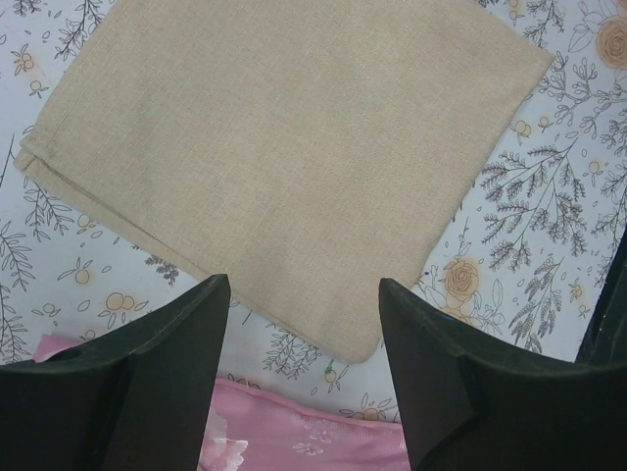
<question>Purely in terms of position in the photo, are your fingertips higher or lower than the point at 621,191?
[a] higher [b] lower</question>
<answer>b</answer>
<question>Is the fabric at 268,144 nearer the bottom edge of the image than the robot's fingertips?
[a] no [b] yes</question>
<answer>a</answer>
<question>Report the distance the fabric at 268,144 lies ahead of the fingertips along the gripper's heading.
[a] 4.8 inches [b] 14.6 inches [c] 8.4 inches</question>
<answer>a</answer>
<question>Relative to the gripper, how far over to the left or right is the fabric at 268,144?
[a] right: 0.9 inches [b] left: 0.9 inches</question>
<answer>b</answer>
